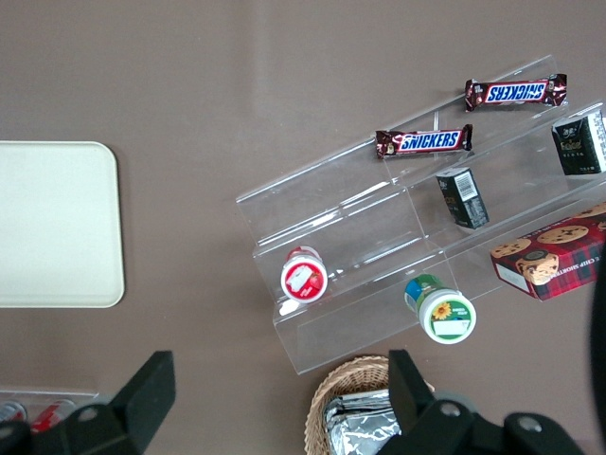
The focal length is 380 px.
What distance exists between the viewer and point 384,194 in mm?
573

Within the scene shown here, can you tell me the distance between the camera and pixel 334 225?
582 millimetres

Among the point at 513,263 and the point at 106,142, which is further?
the point at 106,142

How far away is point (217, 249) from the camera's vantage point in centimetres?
59.2

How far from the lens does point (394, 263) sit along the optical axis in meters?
0.588

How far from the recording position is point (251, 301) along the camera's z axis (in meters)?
0.606

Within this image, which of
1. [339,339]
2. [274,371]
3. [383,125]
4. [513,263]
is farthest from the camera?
[274,371]

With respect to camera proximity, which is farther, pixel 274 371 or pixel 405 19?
pixel 274 371

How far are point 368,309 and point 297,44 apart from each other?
39.7 centimetres

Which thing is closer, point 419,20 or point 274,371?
point 419,20

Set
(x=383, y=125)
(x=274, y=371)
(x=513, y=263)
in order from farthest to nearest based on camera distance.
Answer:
1. (x=274, y=371)
2. (x=383, y=125)
3. (x=513, y=263)

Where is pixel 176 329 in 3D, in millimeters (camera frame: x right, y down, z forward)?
(-214, 170, 610)

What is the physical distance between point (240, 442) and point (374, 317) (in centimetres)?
33.3

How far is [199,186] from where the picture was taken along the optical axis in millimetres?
579

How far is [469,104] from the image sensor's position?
545 mm

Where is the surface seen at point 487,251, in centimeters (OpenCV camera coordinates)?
(24.1, 3.7, 51.0)

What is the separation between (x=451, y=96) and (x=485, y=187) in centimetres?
14.7

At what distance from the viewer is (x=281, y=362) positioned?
0.619 metres

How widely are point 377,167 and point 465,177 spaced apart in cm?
15.4

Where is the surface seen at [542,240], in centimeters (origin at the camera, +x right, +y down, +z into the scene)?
(24.4, 1.6, 39.6)

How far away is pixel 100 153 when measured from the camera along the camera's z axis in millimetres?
570

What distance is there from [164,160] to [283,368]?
1.252 ft

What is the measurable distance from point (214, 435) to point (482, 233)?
535mm
